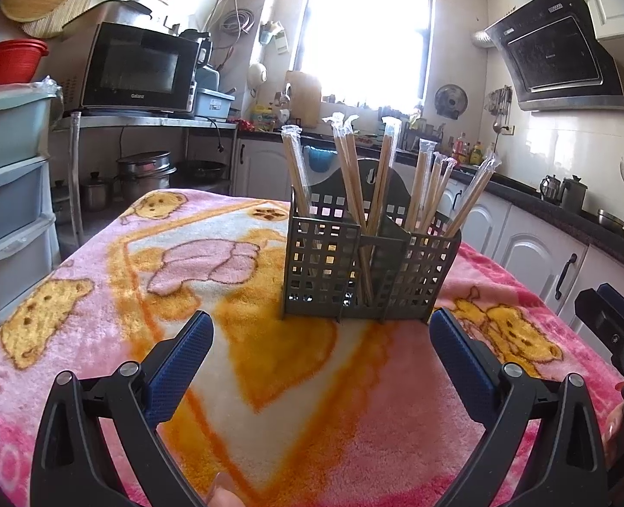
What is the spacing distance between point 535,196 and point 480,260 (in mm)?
982

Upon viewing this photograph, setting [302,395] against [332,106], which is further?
[332,106]

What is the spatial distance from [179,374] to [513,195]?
97.8cm

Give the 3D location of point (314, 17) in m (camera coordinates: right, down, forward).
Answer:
(0.010, -2.091, 1.669)

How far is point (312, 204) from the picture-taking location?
11.65 inches

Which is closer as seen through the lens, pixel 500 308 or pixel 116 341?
pixel 116 341

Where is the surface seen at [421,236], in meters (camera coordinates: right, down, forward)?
(0.107, -0.017, 0.245)

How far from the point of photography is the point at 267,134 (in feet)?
4.96

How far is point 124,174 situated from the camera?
0.79m

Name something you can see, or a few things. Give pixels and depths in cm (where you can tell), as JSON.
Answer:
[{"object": "grey lattice utensil holder", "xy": [368, 265], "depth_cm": 25.6}, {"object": "microwave", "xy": [139, 69], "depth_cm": 52.2}, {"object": "pink bear-print blanket", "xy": [275, 399], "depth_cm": 17.7}, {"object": "range hood", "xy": [560, 49]}]

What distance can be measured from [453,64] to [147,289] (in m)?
2.54

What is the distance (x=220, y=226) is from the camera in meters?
0.47

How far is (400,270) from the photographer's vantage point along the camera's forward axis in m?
0.26

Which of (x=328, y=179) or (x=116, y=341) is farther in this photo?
(x=328, y=179)

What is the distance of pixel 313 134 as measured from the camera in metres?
1.96

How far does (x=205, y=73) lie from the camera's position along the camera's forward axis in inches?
48.55

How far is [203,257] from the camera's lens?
0.36 meters

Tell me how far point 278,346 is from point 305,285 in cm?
6.5
